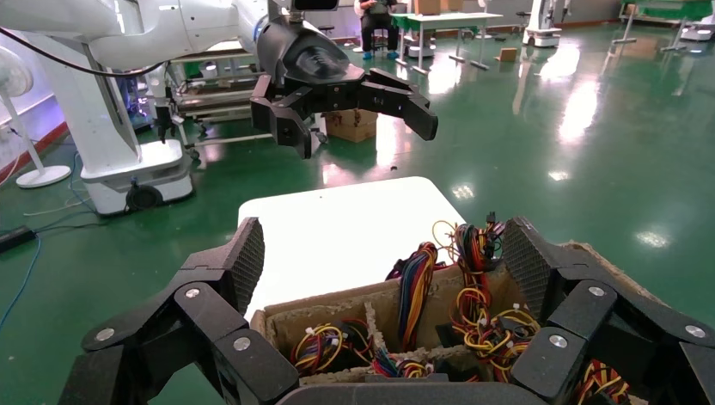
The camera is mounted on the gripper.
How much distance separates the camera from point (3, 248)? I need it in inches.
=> That's 82 inches.
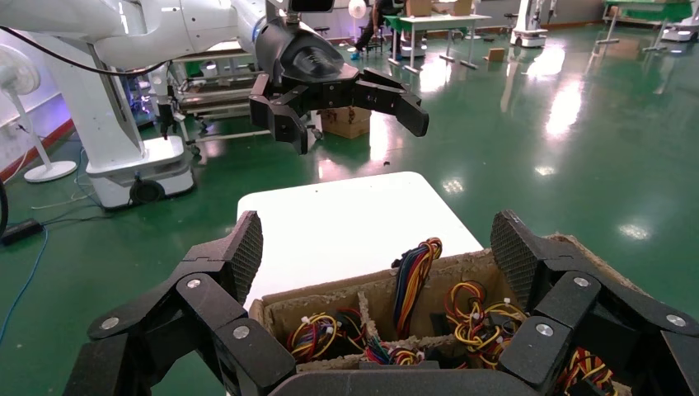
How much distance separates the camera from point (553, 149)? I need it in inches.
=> That's 113 inches.
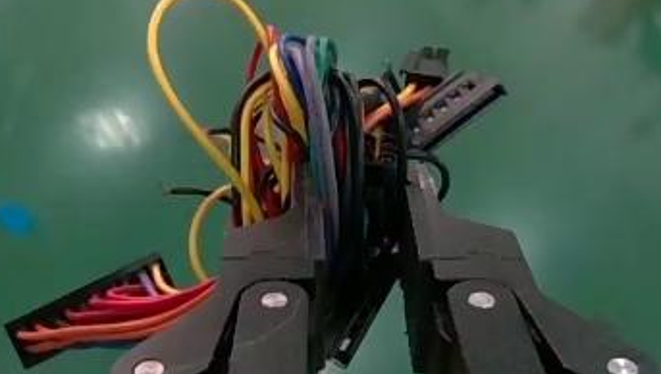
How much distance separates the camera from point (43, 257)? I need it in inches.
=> That's 69 inches.
